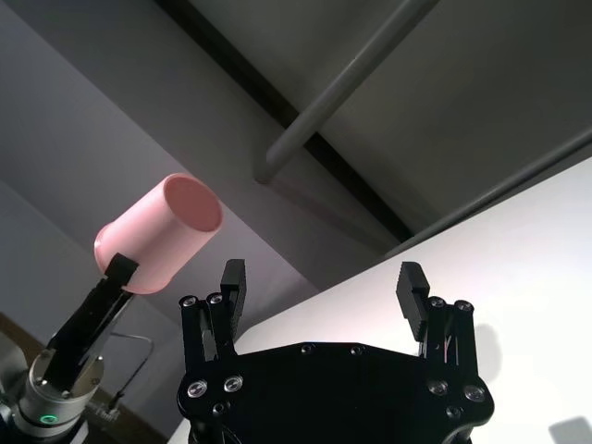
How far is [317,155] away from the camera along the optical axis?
3.416ft

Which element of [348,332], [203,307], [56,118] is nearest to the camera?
[203,307]

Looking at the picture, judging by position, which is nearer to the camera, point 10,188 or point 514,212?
point 514,212

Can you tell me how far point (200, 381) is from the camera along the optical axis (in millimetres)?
109

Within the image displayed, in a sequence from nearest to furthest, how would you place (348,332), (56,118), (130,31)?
(348,332) < (56,118) < (130,31)

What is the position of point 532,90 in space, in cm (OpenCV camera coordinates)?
(48.1, -27.9, 74.1)

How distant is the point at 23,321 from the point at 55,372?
835 millimetres

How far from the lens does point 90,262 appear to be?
1.026m

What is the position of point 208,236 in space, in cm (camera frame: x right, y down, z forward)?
(-6.6, 0.8, 26.8)

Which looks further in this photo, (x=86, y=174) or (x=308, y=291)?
(x=86, y=174)

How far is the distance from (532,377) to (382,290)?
0.253 m

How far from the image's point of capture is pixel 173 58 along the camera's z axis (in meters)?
0.886

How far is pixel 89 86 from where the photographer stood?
69.4 cm

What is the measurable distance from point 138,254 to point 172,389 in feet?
2.975

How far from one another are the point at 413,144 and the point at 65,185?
86.8 centimetres

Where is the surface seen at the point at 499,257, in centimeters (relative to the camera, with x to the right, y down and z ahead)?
(19.0, 3.0, 34.3)

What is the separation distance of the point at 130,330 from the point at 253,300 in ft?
1.324

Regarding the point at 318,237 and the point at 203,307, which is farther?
the point at 318,237

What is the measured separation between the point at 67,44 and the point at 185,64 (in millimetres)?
266

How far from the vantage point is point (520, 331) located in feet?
0.866

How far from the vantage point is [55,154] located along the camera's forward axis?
851 millimetres

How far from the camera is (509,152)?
2.693 ft

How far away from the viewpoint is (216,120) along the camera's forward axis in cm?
86.1
